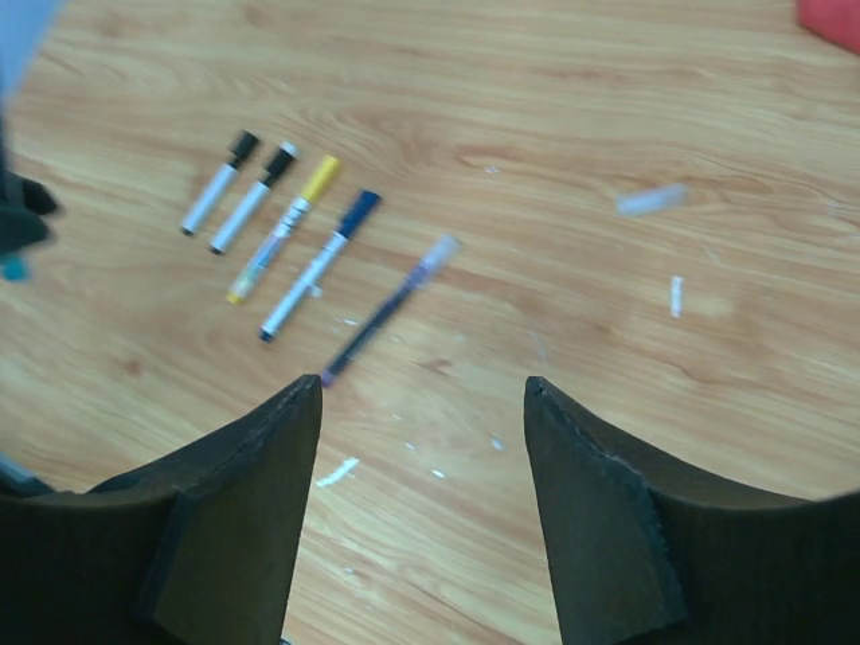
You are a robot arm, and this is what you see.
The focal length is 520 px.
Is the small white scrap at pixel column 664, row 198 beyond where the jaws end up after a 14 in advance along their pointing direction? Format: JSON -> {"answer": false}
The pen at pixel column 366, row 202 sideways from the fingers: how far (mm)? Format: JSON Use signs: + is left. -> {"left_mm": 39}
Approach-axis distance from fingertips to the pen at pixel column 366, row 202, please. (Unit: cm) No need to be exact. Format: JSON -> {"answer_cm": 24}
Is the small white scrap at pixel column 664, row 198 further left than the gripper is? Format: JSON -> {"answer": false}
